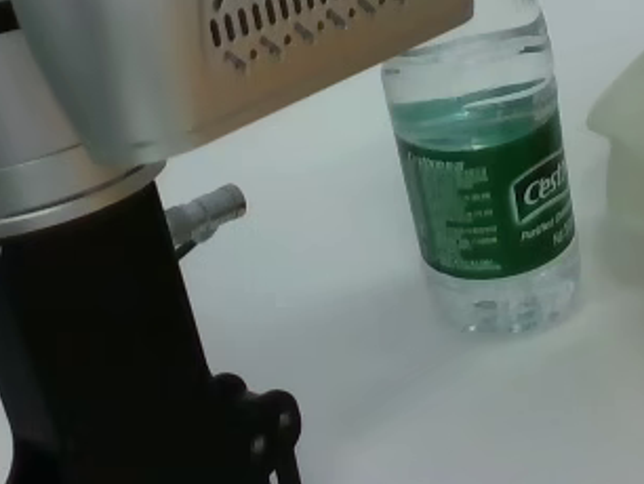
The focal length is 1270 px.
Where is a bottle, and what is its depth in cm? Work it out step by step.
Pixel: (474, 112)
Edge pixels: (398, 140), (558, 117)
Size in pixels = √((558 − 398)² + (140 − 117)²) = 162 px
Actual size ≈ 5.6 cm
Depth = focal length × actual size ÷ size in pixels = 1270 × 5.6 ÷ 162 = 43.9 cm
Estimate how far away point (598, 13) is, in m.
0.715
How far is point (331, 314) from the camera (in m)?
0.506
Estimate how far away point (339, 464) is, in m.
0.428
